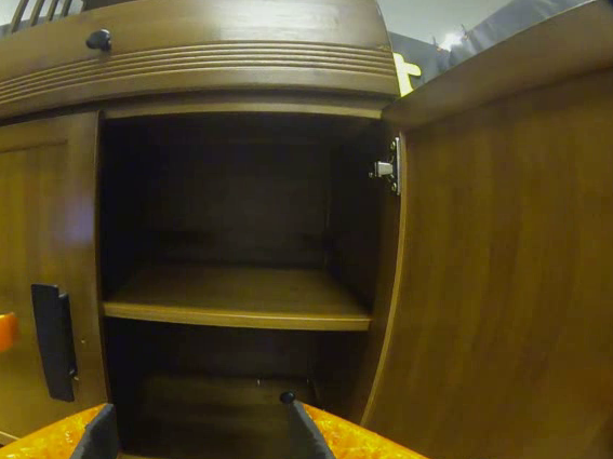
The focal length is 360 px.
Q: Work out how far point (389, 151) is from the camera's viewpoint. No need to be exact.
A: It's about 32 centimeters away.
Q: Estimate depth: point (368, 406). No need to be exact.
A: Somewhere near 31 centimeters.
Q: Next, the distance between point (71, 373) and point (368, 406). No need to be exact.
A: It comes to 31 centimeters.
Q: Quick check: how far is point (103, 338) from point (500, 287)? No need to be exact.
A: Estimated: 34 centimeters.
Q: What's the distance from my viewpoint to point (370, 399)? No need to be exact.
A: I'd say 31 centimeters.
